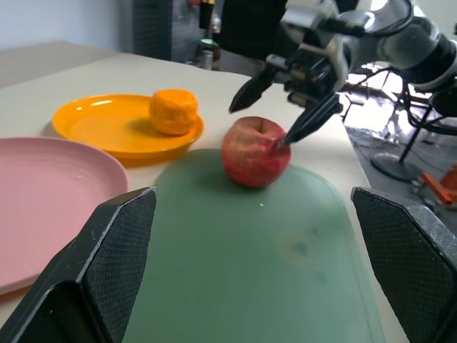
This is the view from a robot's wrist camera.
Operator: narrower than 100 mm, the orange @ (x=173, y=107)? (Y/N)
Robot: Y
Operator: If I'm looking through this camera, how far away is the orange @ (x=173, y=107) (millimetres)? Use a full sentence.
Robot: The camera sees the orange @ (x=173, y=107) at a depth of 366 mm.
